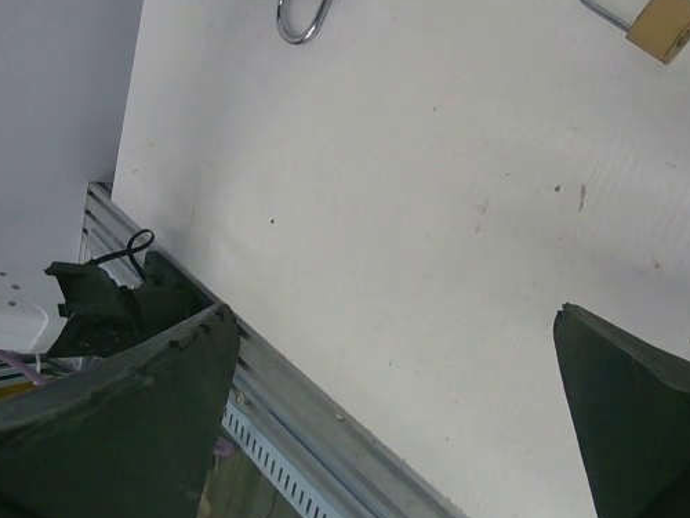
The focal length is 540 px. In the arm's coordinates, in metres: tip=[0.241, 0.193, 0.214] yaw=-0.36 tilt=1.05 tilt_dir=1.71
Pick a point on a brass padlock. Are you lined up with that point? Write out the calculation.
Brass padlock: pixel (665, 26)
Where the gripper would land, going straight down: (623, 280)
Offset right in the picture ~ 0.025 m
Offset up in the picture ~ 0.132 m
Picture right, in the arm's axes = (cos(yaw), sin(yaw)) = (cos(-0.36), sin(-0.36)) = (0.936, -0.352)
Picture up, in the arm's axes = (-sin(yaw), cos(yaw)) = (0.352, 0.936)
Move = offset right * picture right + offset up * picture up = 0.025 * (0.936, -0.352) + 0.132 * (0.352, 0.936) = (0.070, 0.115) m
Goal = tip + move = (0.241, 0.193) + (0.070, 0.115) = (0.311, 0.308) m
Length of the move = sqrt(0.070**2 + 0.115**2) = 0.135 m
Lined up (within 0.02 m)? 0.135 >= 0.02, so no
